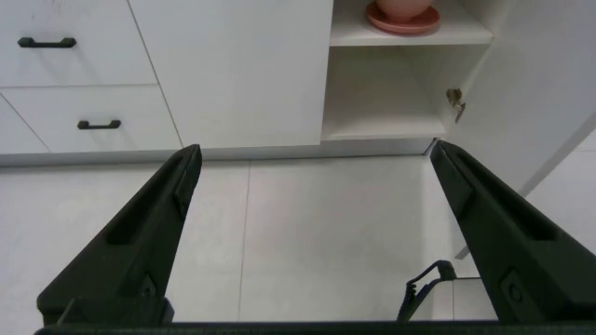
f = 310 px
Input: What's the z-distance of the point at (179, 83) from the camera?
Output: approx. 27.2 inches
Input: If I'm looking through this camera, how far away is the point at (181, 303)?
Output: approx. 26.9 inches
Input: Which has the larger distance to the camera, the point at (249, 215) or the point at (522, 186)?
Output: the point at (249, 215)
